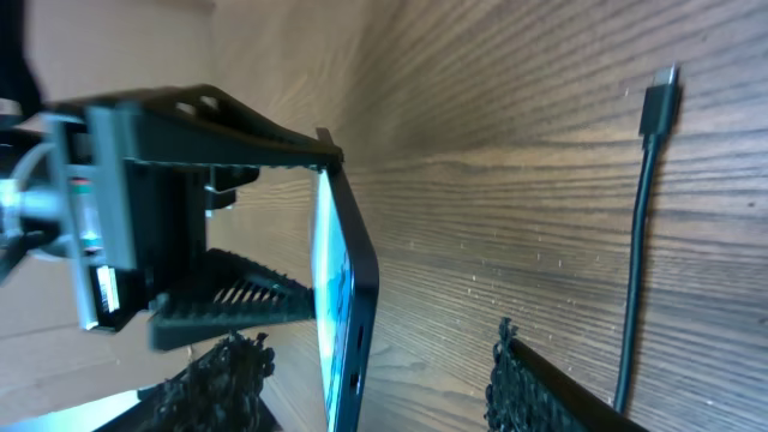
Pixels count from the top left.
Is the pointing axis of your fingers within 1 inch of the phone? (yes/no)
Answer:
yes
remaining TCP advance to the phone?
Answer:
about 1.0 inches
